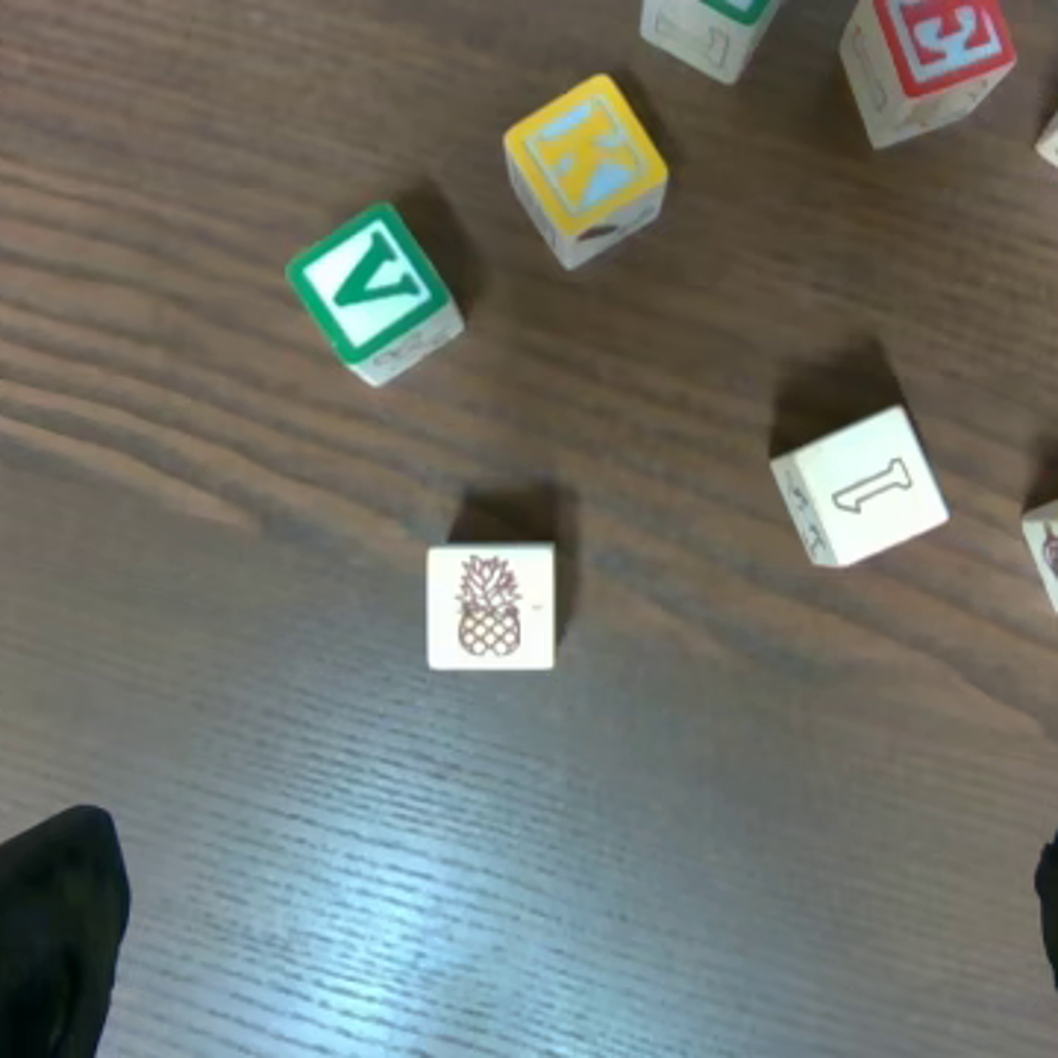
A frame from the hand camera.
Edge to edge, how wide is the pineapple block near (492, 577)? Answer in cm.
That'd be about 3 centimeters.
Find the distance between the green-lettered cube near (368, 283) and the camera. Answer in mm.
It's roughly 229 millimeters from the lens.
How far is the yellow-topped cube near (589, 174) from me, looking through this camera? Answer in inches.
9 inches or so.
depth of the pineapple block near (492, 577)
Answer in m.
0.23 meters or so.
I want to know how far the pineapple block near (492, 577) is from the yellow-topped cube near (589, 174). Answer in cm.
They're about 10 centimeters apart.
